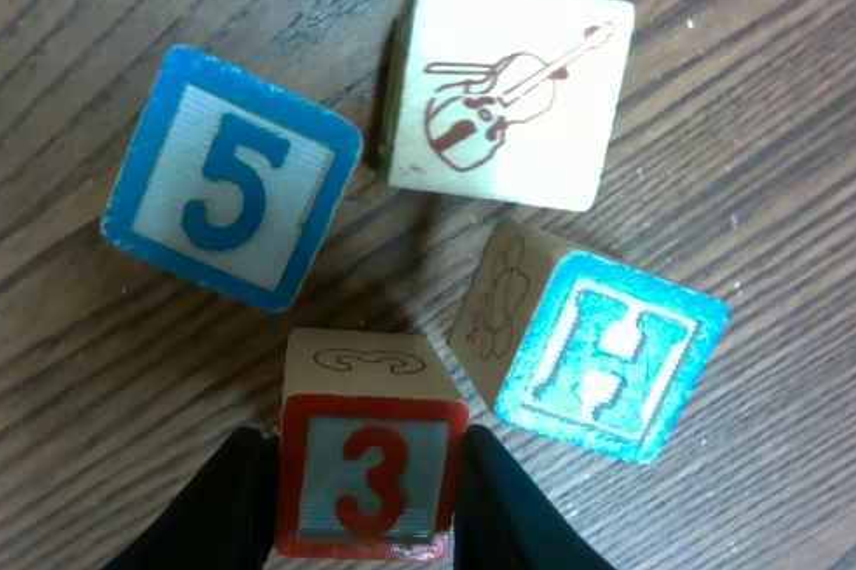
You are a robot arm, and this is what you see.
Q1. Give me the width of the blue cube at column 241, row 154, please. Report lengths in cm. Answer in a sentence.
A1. The width of the blue cube at column 241, row 154 is 2.9cm.

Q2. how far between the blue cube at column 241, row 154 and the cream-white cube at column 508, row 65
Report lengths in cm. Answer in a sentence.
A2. The segment joining the blue cube at column 241, row 154 and the cream-white cube at column 508, row 65 has a length of 3.9cm.

